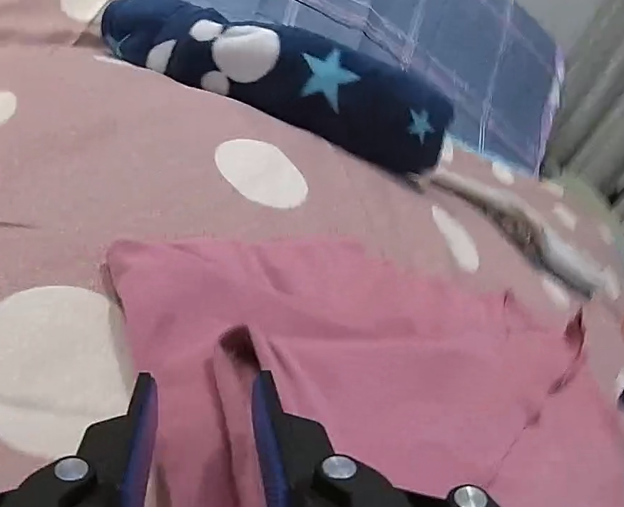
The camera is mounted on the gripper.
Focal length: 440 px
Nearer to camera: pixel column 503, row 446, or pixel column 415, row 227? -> Pixel column 503, row 446.
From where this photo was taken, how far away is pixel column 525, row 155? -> ~122.0 cm.
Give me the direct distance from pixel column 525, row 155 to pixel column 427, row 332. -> ~119.9 cm.
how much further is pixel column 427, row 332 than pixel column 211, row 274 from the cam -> ~5.9 cm.
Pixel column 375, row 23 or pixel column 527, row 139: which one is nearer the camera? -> Pixel column 375, row 23.
